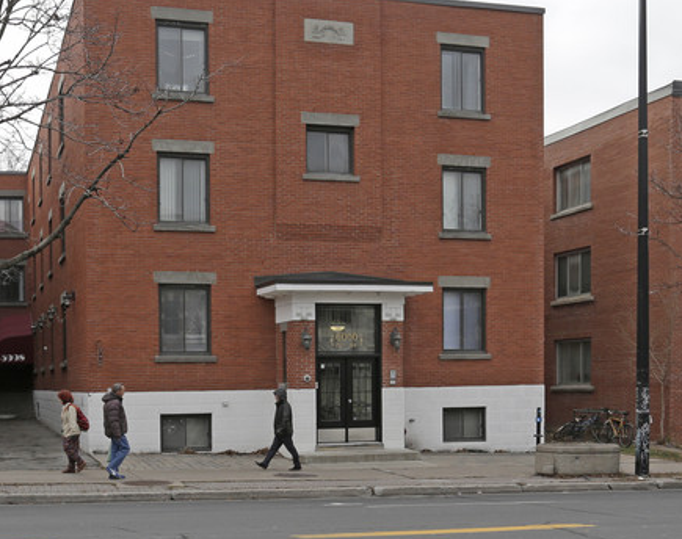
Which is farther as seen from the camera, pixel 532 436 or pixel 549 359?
pixel 549 359

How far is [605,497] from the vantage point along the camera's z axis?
18193mm

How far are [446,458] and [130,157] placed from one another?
10.3 m

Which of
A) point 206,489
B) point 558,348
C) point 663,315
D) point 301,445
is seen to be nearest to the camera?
point 206,489

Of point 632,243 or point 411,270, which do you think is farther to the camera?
point 632,243

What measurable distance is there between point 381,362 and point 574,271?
1311cm

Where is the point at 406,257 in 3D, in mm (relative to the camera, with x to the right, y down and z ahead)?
(1666, -301, 26717)

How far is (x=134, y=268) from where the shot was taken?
959 inches

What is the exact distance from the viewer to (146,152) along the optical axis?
24.5 metres

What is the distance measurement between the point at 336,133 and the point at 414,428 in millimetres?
7677

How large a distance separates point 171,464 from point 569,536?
38.5 ft

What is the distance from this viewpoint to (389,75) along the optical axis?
2665 cm

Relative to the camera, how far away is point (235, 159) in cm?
2522

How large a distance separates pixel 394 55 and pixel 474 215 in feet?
15.4

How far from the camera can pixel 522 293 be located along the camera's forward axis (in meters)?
27.9

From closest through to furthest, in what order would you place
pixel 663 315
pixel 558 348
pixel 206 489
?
pixel 206 489 < pixel 663 315 < pixel 558 348

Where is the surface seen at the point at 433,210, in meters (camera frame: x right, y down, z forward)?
(2.37, -1.51, 27.03)

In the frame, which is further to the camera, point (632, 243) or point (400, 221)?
point (632, 243)

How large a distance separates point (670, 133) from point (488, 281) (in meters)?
7.45

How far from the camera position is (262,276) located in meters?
25.3

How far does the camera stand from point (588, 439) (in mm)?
31084

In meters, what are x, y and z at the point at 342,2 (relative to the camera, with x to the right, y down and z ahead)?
(0.04, -6.70, 26.11)

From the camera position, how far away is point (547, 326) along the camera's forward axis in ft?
121
